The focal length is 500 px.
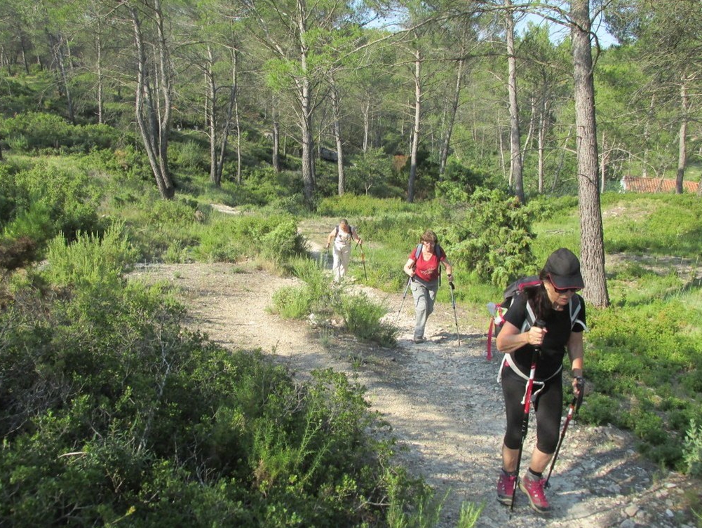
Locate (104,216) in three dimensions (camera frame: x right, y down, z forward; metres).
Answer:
(-5.32, -1.03, 10.76)

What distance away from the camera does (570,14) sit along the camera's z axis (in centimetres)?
733

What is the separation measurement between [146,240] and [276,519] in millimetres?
9058

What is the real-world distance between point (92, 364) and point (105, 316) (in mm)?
681

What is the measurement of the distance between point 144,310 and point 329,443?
247 cm

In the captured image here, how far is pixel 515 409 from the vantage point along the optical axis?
3.48 metres

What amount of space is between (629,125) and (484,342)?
11.0 m

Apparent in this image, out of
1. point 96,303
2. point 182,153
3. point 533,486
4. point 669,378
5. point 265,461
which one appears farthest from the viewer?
point 182,153

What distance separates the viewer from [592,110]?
314 inches

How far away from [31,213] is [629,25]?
10232 millimetres

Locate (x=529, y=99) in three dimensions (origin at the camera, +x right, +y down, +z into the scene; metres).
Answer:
(12.84, -11.83, 35.96)

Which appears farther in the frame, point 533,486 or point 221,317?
point 221,317

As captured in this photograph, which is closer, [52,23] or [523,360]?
[523,360]

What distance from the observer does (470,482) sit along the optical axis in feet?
12.7

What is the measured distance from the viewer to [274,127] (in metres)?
32.0

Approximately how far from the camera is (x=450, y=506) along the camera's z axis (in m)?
3.56

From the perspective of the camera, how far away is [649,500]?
375 centimetres

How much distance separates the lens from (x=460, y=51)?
41.4 feet

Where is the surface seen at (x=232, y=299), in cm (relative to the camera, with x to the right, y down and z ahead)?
(-184, 54, 775)

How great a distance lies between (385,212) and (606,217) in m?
8.90

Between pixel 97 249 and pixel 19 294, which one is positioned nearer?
pixel 19 294

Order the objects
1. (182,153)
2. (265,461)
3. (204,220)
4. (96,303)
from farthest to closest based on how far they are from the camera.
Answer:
(182,153) > (204,220) > (96,303) > (265,461)

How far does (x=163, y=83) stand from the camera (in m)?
17.9
